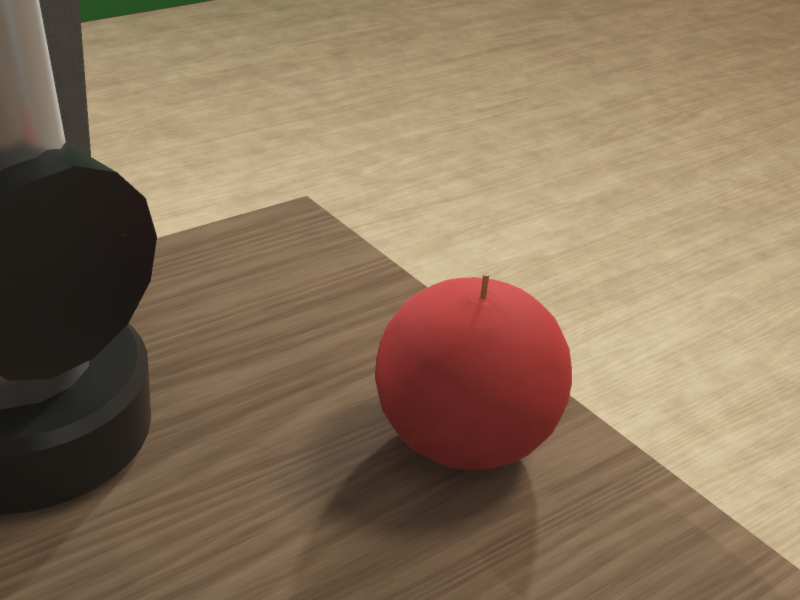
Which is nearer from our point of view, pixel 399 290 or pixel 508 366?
pixel 508 366

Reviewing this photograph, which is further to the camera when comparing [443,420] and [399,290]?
[399,290]

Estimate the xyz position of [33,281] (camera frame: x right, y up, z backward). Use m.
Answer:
(-0.120, 0.006, -0.393)

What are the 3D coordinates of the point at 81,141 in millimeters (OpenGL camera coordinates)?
(-244, 121, -917)

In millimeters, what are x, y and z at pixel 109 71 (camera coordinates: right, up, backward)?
(-679, 534, -2796)

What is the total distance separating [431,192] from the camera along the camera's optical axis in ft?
7.91

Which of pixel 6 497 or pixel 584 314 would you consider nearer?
pixel 6 497

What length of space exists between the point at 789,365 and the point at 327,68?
1401 mm

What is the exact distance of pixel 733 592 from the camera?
0.43 meters

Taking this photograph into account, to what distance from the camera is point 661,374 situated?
194.4 cm

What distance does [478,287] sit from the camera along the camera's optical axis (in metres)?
0.46

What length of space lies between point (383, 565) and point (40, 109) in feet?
0.64

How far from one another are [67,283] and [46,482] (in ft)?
0.25

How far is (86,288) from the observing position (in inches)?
16.23

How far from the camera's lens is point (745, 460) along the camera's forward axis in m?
1.78

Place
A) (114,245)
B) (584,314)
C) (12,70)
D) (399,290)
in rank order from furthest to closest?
(584,314)
(399,290)
(114,245)
(12,70)

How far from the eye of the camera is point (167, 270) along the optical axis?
581mm

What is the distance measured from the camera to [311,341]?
541 millimetres

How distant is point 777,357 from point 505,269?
49.8 cm

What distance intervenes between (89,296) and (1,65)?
8.7 cm

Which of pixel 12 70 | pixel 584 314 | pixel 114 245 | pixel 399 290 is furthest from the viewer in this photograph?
pixel 584 314

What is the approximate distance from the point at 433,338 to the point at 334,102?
2.35 meters

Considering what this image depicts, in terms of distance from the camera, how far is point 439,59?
3.00 metres
